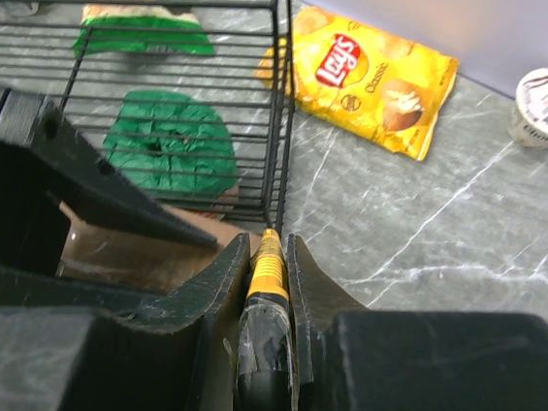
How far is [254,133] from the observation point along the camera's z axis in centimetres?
49.7

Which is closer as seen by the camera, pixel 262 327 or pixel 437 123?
pixel 262 327

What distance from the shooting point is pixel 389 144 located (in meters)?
0.466

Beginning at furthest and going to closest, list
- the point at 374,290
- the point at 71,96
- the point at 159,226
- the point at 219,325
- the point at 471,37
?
the point at 71,96, the point at 471,37, the point at 374,290, the point at 159,226, the point at 219,325

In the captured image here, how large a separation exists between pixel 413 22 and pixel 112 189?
48.1 centimetres

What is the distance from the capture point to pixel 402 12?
19.43 inches

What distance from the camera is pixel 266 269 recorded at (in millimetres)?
110

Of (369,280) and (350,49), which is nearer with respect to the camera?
(369,280)

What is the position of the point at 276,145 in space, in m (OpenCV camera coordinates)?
(0.003, -0.052, 0.330)

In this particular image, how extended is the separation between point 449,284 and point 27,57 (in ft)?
2.109

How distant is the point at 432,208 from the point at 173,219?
0.349m

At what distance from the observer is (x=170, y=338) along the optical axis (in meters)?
0.044

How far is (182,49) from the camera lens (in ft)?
1.750

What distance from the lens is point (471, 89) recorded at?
0.499 metres

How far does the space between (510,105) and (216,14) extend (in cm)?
43.7

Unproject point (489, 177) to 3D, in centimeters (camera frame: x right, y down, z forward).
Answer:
(26.3, -3.4, 45.6)

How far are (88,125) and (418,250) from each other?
44.8 centimetres

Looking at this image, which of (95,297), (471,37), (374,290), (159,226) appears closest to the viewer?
(95,297)

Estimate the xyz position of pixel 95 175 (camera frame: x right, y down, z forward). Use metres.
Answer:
(-0.074, -0.012, 0.160)

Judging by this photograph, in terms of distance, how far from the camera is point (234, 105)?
0.506 meters

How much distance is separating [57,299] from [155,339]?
125mm

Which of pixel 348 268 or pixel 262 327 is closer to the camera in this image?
pixel 262 327

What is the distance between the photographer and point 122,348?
0.039m
